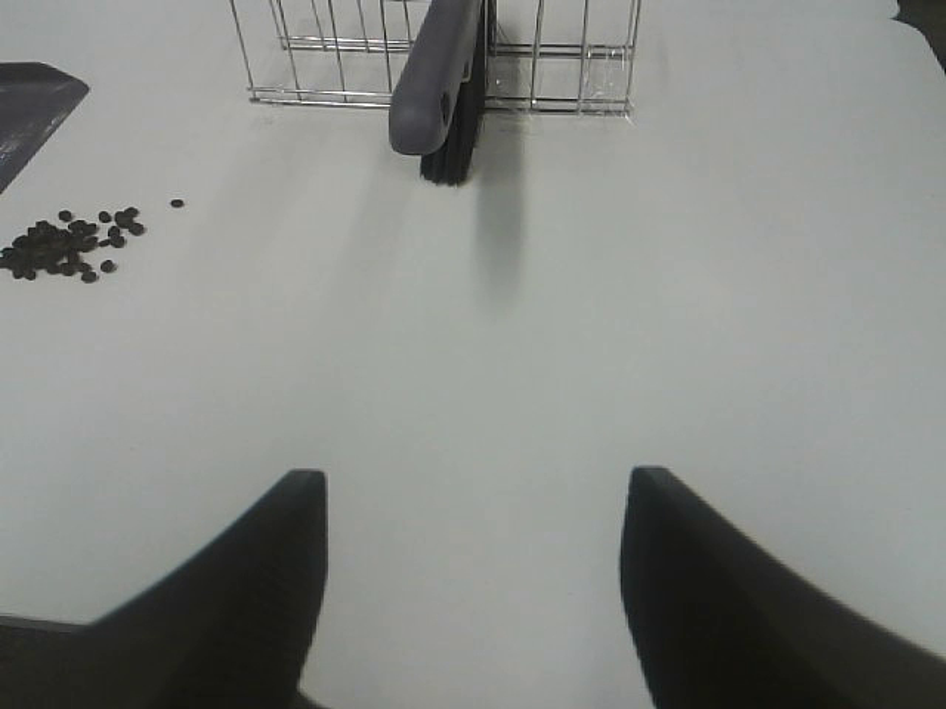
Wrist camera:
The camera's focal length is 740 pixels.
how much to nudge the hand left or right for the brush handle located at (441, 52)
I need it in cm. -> left 1.0
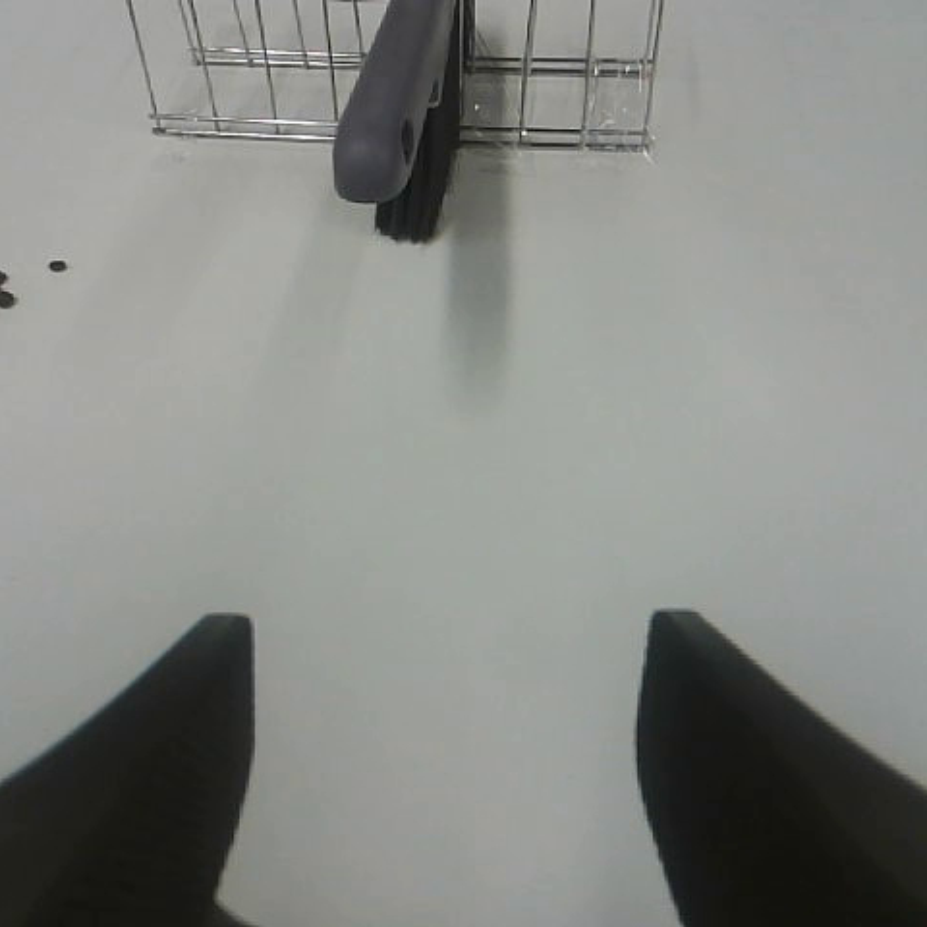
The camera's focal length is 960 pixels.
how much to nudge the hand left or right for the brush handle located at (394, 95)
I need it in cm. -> left 1.3
